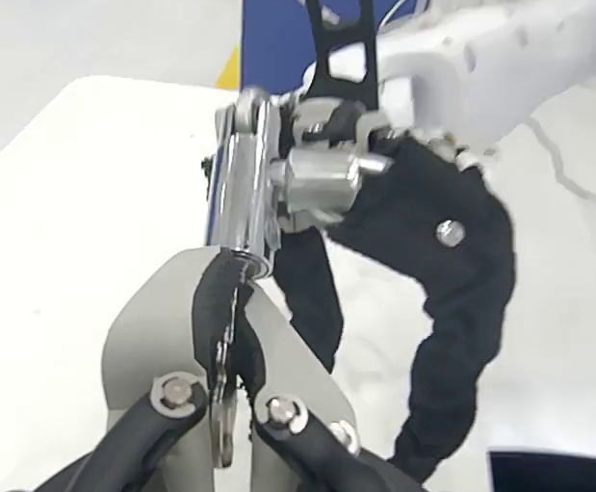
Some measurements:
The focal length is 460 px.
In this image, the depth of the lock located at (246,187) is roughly 11.4 centimeters.
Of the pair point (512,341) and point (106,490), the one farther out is point (512,341).
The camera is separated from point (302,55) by 116.2 centimeters.
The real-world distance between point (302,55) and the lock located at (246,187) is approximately 113.9 centimeters.
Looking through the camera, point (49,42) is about 217.3 centimeters away.
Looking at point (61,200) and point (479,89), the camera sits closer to point (479,89).
